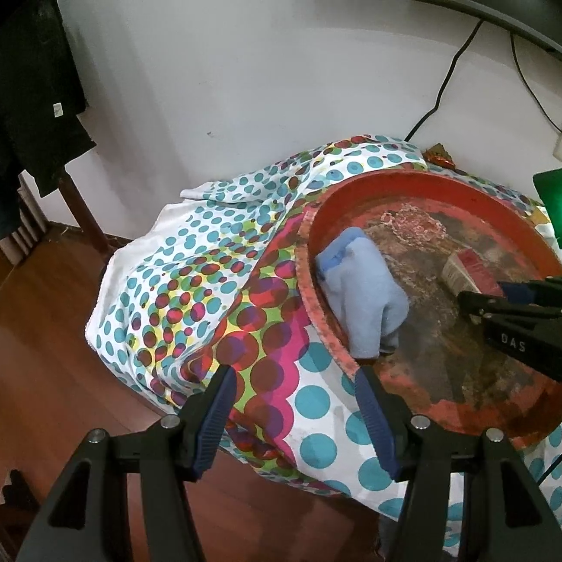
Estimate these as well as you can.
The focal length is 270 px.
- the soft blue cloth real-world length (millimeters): 100
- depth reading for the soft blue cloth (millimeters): 168
